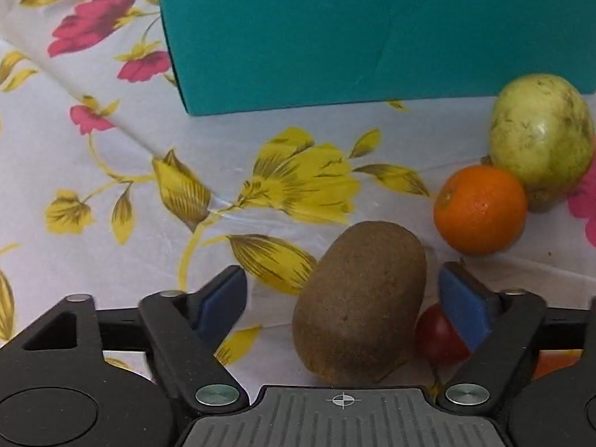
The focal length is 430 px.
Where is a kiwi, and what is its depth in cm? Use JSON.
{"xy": [361, 306], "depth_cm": 13.7}
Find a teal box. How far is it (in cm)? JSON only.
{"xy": [386, 17], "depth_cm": 19.0}
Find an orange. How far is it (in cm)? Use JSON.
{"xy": [480, 209], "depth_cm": 16.7}
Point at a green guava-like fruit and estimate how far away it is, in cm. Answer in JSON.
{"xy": [542, 139], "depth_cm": 17.2}
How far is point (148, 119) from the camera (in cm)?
22.0
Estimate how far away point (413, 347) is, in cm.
16.1
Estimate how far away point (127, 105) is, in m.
0.225
